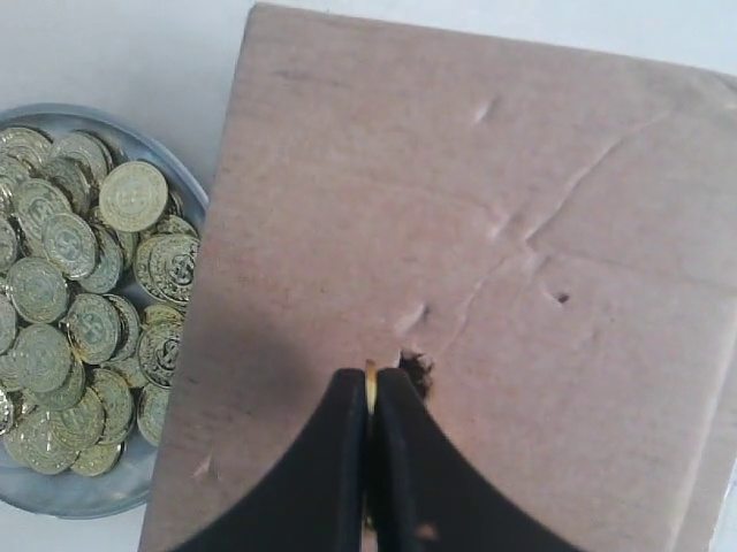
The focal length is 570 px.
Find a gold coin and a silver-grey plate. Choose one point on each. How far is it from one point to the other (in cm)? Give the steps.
Gold coin: at (134, 190), depth: about 26.9 cm
Silver-grey plate: at (67, 495), depth: about 28.6 cm
Offset in the image plane: about 15.6 cm
Depth offset = 28.6 - 26.9 = 1.7 cm
Distance = sqrt(offset in the image plane^2 + depth offset^2) = sqrt(15.6^2 + 1.7^2) = 15.7 cm
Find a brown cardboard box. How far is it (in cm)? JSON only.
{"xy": [508, 209], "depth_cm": 13.6}
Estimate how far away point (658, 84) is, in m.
0.127
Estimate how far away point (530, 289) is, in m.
0.135
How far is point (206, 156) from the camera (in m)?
0.274
